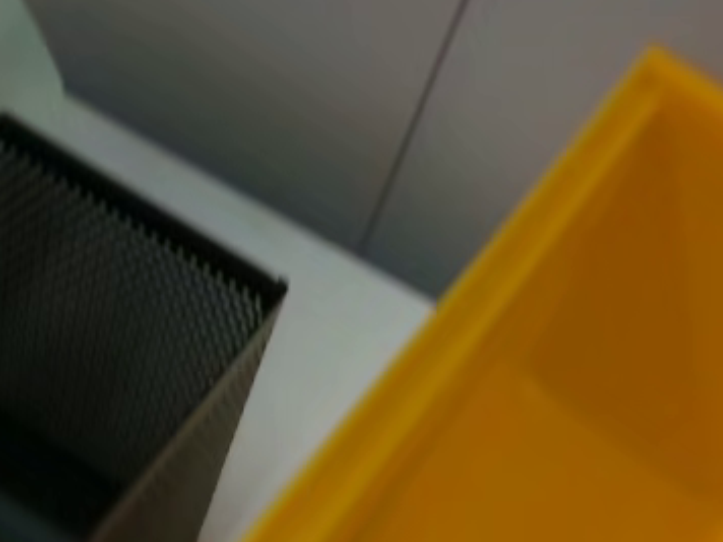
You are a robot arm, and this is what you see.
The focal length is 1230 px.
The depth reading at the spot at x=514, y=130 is 39 cm.
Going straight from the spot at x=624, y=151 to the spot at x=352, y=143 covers 15 cm.
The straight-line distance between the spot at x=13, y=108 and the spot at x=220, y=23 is 9 cm.
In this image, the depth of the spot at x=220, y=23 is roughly 41 cm.
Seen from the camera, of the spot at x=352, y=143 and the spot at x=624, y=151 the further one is the spot at x=352, y=143.
